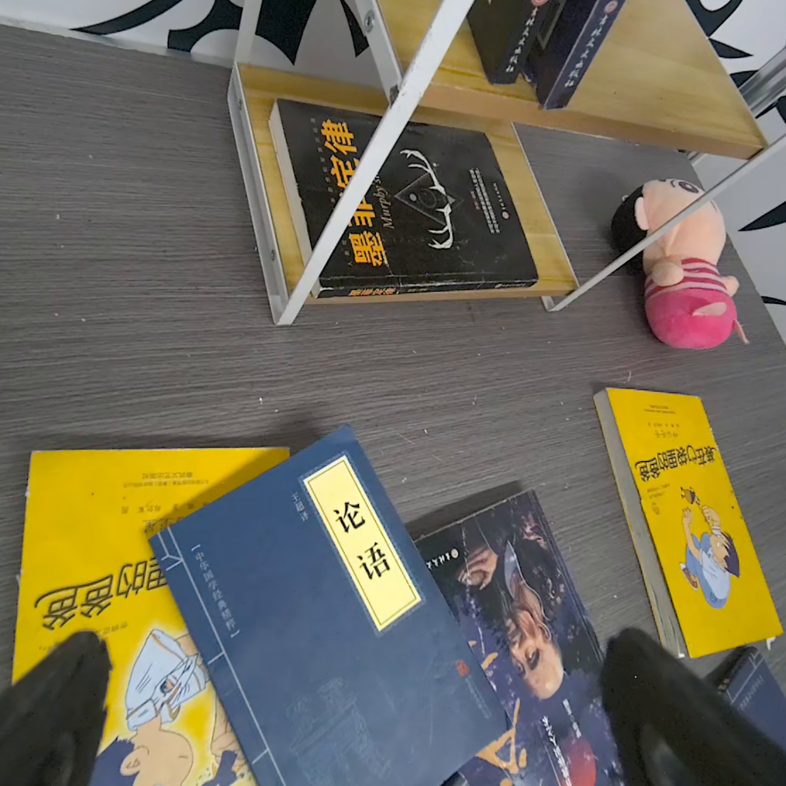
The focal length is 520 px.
If the lens is focused on the black book seen at (420, 203), should I tell the photographer to turn the focus nearer or farther to sharpen the upright book seen at (507, 1)?
A: farther
B: nearer
B
If the upright book seen at (507, 1) were slid left in the camera's view with the gripper held still, would the two get closer?
A: no
B: yes
B
Assuming they are the same real size, which would fill more of this camera's frame, the upright book seen at (507, 1) or the black book seen at (420, 203)?
A: the upright book
B: the black book
A
